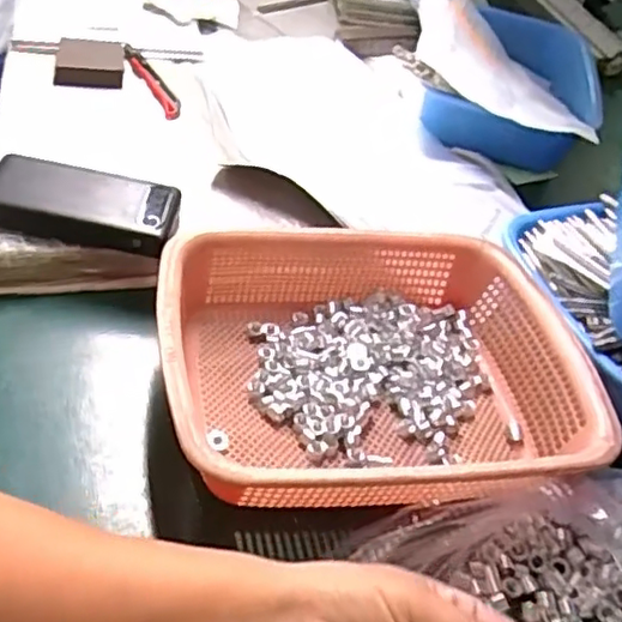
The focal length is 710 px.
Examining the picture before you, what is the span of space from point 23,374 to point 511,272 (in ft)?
1.265

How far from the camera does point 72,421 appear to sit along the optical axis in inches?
19.00

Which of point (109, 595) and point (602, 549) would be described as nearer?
point (109, 595)

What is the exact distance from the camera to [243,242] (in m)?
0.543

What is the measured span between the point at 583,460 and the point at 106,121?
558 millimetres

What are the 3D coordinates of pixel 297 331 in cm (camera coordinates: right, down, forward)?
(-1.1, 1.5, 57.1)

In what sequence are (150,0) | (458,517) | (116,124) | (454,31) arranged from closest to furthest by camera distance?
(458,517) → (116,124) → (454,31) → (150,0)

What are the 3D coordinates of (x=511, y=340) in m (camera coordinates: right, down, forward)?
(0.156, 0.022, 0.588)

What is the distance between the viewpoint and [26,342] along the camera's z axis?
1.749ft

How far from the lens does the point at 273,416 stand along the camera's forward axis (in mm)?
522

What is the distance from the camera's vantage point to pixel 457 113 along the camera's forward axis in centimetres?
77.3

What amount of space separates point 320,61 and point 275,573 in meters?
0.713

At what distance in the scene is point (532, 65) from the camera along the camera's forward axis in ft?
3.144

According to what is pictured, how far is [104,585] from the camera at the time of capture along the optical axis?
12.93 inches

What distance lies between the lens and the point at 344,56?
917 mm

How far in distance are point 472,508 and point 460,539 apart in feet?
0.068

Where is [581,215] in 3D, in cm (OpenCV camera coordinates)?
(24.1, -8.8, 66.6)

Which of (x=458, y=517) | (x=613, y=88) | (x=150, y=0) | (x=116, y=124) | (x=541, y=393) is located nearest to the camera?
(x=458, y=517)

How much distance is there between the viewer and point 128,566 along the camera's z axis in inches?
13.33

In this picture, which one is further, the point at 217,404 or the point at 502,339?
the point at 502,339

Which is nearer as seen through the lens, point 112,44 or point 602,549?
point 602,549

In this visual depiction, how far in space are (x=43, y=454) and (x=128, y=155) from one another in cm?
37.4

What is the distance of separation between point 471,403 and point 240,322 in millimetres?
187
